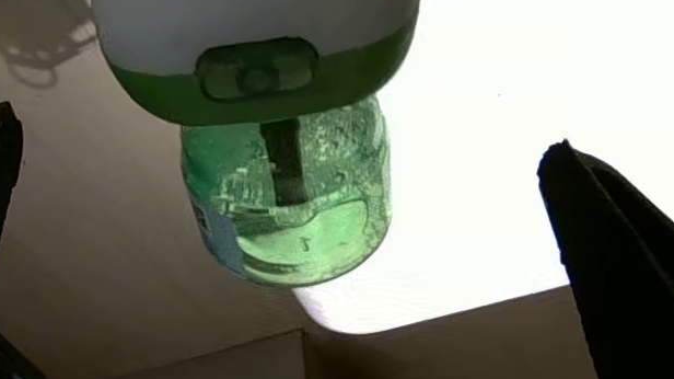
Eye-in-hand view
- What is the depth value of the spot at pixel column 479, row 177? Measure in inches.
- 10.4 in
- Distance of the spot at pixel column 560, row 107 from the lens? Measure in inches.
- 9.7 in
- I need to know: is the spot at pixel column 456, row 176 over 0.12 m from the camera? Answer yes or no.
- Yes
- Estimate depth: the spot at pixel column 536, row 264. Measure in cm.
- 30.1 cm
